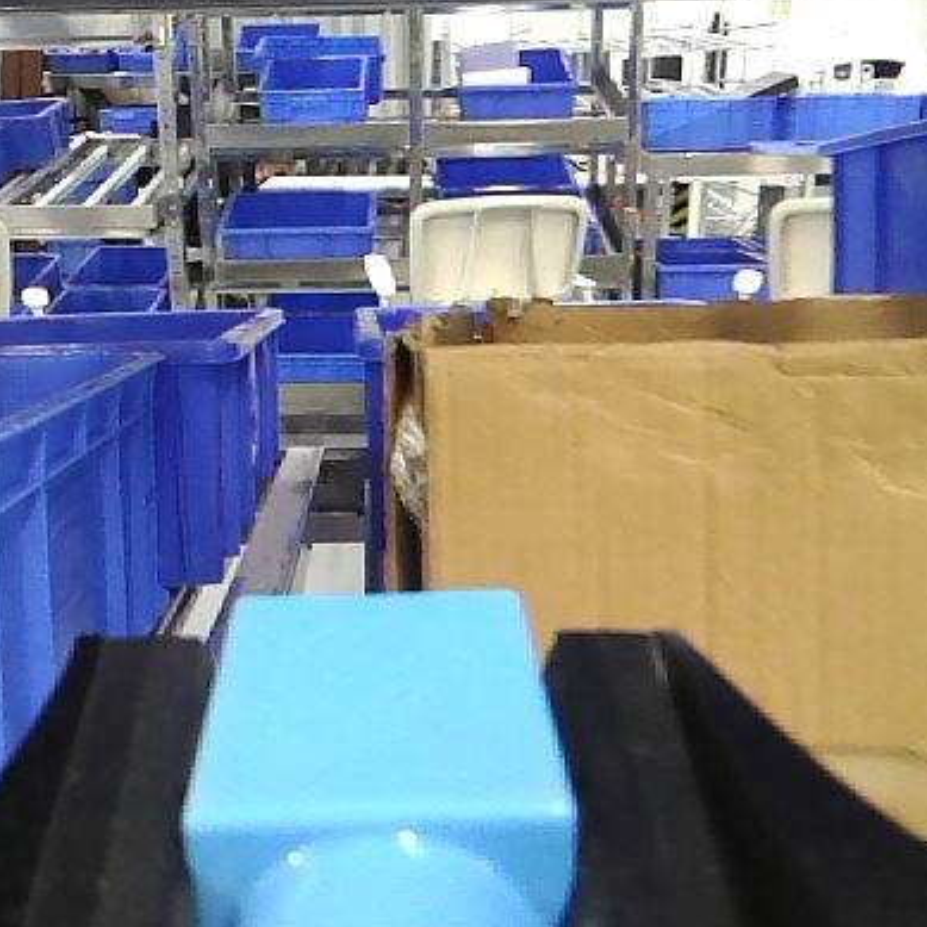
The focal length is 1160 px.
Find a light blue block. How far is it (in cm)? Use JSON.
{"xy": [380, 820], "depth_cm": 8.0}
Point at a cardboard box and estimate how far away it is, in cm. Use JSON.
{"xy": [873, 496], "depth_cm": 39.4}
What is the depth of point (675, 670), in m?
0.099
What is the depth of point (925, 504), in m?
0.391
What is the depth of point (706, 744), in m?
0.089
